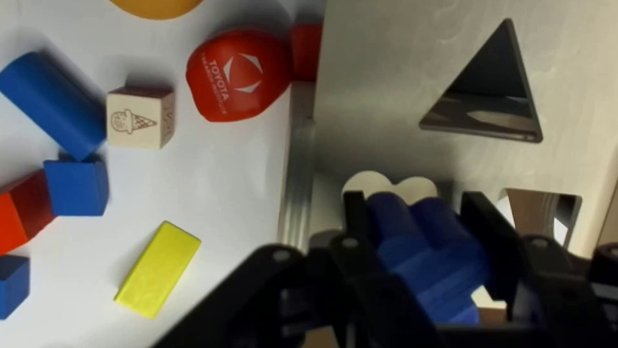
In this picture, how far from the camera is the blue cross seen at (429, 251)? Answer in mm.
134 mm.
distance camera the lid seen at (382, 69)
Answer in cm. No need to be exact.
15 cm.
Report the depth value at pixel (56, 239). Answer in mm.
312 mm.
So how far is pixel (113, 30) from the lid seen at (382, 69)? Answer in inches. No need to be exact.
7 in.
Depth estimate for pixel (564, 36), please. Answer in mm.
155 mm.
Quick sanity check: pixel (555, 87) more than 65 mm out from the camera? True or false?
True.
